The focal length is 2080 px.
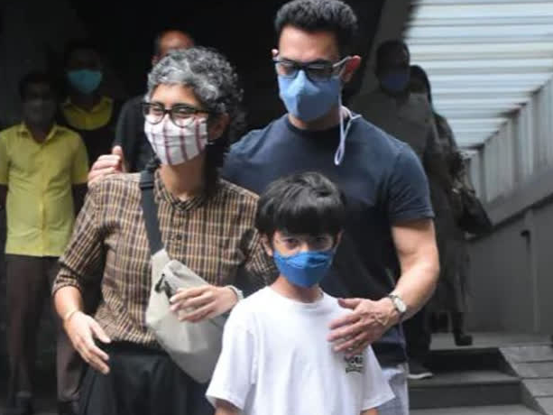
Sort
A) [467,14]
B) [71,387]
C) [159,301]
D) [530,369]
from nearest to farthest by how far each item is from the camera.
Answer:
[159,301], [71,387], [530,369], [467,14]

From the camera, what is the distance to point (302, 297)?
5289mm

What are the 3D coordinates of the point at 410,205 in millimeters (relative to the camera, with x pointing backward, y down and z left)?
(-5563, -6, -358)

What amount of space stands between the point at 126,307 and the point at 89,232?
25cm

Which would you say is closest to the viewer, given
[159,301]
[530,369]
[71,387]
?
[159,301]

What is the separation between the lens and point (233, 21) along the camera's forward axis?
842 inches

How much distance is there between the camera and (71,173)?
10.9 m

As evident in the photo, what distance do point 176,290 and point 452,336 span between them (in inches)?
426

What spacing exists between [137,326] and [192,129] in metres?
0.53

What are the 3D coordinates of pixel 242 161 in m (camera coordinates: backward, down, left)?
(-5.71, -0.13, 0.09)

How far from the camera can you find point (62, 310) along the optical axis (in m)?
5.45

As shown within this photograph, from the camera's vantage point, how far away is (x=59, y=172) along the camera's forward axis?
10.8 metres

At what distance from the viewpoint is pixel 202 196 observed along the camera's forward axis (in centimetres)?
546

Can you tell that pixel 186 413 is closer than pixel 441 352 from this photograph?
Yes

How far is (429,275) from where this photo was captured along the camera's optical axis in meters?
5.58

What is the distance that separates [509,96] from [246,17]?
4.59 meters

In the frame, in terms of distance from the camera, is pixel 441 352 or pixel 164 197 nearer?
pixel 164 197

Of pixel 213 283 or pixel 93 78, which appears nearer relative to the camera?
pixel 213 283

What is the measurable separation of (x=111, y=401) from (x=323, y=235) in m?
0.70

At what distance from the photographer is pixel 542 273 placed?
23000 mm

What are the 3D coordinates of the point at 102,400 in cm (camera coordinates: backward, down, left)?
(-535, 50, 45)

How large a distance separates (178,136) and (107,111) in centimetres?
605

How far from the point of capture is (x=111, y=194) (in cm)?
545
